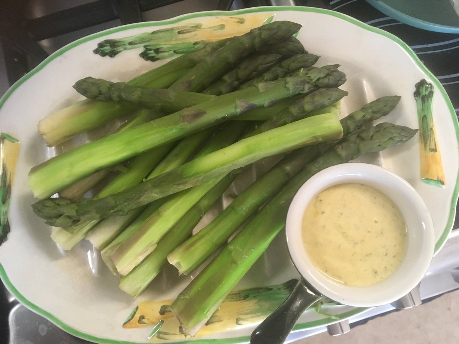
<question>Report the longest visible dimension of the asparagus spear at pixel (197,169). In mm, please.</question>
<answer>It measures roughly 166 millimetres.</answer>
<question>Depth estimate for the white ramekin, please. In mm, please.</question>
<answer>About 223 millimetres from the camera.</answer>
<question>What's the z-distance of the dipping sauce at pixel (354,234) from the camera (mm)?</question>
<answer>That's 221 millimetres.</answer>
<question>How far is the asparagus spear at pixel (197,169) from where the picture was taken (mm)?</question>
<answer>Its depth is about 226 millimetres.</answer>
<question>Planning a pinch grasp: is the white ramekin narrower than the 40 millimetres finger gap? True or false?</question>
<answer>false</answer>
